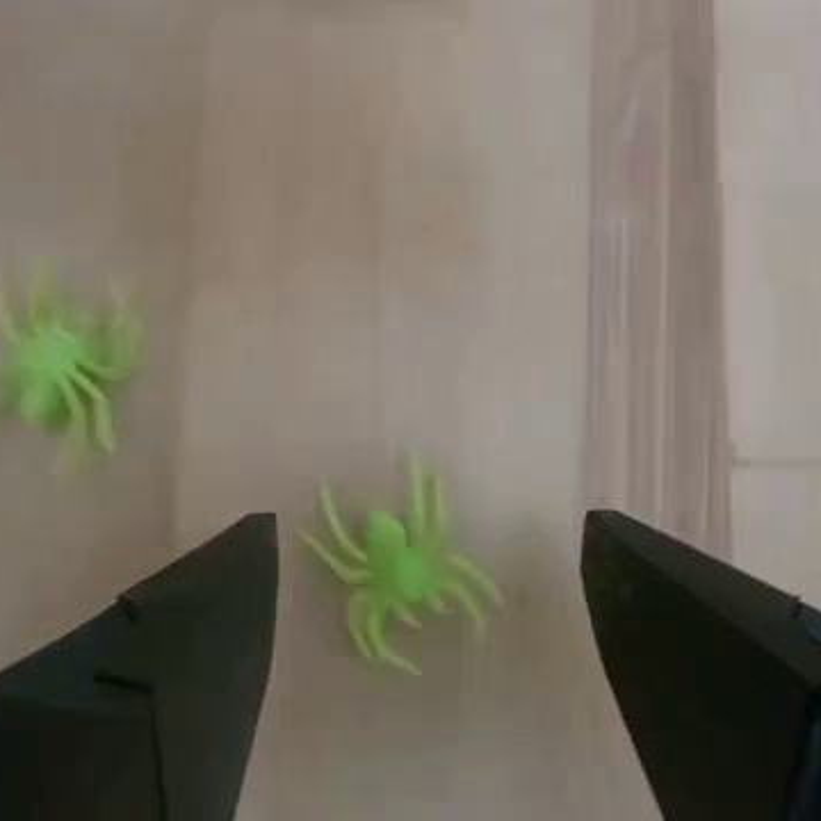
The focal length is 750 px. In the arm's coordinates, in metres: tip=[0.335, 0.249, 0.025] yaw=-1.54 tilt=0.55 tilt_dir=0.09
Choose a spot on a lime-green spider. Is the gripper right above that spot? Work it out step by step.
Lime-green spider: at (402, 571)
Where the gripper would land: (413, 545)
Gap right in the picture: about -0.002 m
Gap up in the picture: about -0.005 m
Picture right, in the arm's axes = (cos(yaw), sin(yaw)) = (cos(-1.54), sin(-1.54)) = (0.031, -1.000)
Picture up, in the arm's axes = (-sin(yaw), cos(yaw)) = (1.000, 0.031)
Move = gap right * picture right + gap up * picture up = -0.002 * (0.031, -1.000) + (-0.005) * (1.000, 0.031) = (-0.005, 0.002) m
Target = tip + move = (0.335, 0.249) + (-0.005, 0.002) = (0.330, 0.251) m
Length of the move = sqrt((-0.005)^2 + 0.002^2) = 0.005 m
Lined up (within 0.02 m)? 0.005 < 0.02, so yes
